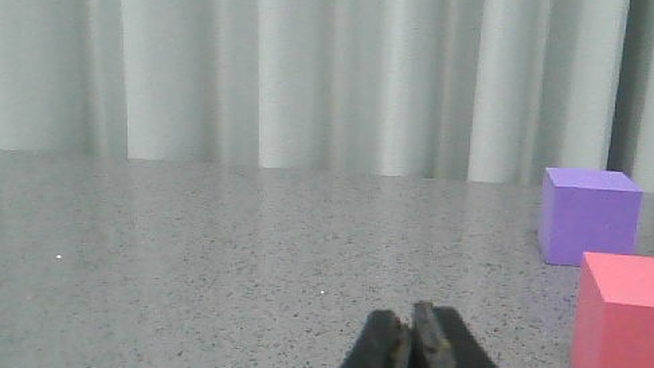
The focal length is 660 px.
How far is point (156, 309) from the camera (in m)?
0.38
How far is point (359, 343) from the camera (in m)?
0.11
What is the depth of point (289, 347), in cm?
34.8
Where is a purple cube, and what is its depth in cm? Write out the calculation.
Pixel: (591, 206)
Opposite edges: (541, 214), (637, 221)
Size in pixels = √((637 − 541)² + (221 − 214)²) = 96 px
Actual size ≈ 6.8 cm
Distance from the camera = focal length × actual size ÷ size in pixels = 660 × 6.8 ÷ 96 = 46.8 cm
